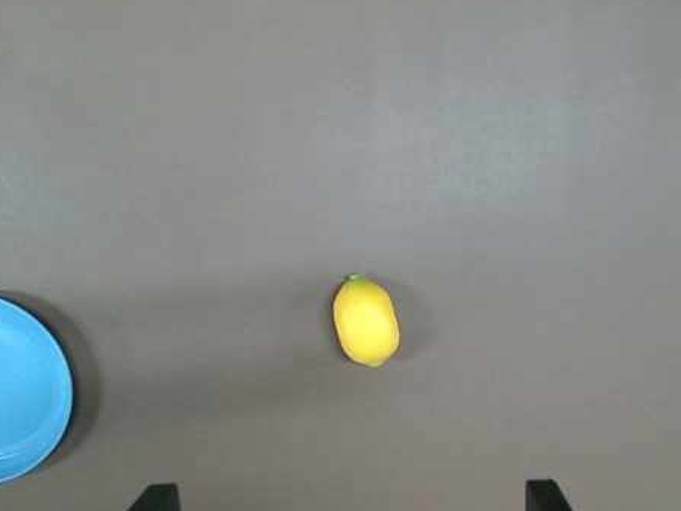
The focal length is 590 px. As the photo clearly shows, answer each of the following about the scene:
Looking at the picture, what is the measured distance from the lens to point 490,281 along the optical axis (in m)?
0.60

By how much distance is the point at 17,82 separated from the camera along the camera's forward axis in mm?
613

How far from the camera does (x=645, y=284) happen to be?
1.943 feet

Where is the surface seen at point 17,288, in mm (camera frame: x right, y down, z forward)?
(-329, 35, 628)

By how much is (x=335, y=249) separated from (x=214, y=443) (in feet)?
0.80

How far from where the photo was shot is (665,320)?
1.947 feet

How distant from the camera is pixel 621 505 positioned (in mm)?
610

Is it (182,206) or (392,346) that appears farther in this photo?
(182,206)

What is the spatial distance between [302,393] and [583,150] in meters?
0.39

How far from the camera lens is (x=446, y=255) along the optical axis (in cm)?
60.2

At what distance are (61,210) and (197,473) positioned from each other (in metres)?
0.31

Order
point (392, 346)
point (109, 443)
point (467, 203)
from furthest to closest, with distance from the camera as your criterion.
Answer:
point (109, 443)
point (467, 203)
point (392, 346)

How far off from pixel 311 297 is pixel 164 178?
19.1 cm

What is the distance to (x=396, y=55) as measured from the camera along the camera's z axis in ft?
1.94

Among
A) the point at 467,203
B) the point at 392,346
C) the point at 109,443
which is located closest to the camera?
the point at 392,346

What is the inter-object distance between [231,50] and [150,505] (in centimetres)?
53.5

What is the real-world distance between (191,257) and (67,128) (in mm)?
176

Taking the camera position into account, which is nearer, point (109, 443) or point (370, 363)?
point (370, 363)

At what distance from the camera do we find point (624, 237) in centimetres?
59.0

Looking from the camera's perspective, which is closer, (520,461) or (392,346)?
(392,346)

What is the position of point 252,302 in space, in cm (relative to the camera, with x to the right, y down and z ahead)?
(-9.0, 4.9, 61.7)

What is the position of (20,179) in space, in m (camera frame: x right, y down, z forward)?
(-0.320, -0.076, 0.620)

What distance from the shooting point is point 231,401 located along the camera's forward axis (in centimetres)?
62.5
